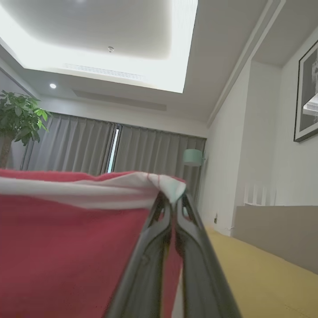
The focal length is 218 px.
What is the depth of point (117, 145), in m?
3.732
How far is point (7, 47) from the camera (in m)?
2.636
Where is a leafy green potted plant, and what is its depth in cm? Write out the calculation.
Position in the image: (14, 117)
Edges: (4, 90), (27, 145)
Size in pixels = sqrt((27 - 4)^2 + (145 - 90)^2) = 60 px
Real size: about 76.9 cm
Distance = focal length * real size / size in pixels = 218 * 76.9 / 60 = 279.4 cm
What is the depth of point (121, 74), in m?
2.898
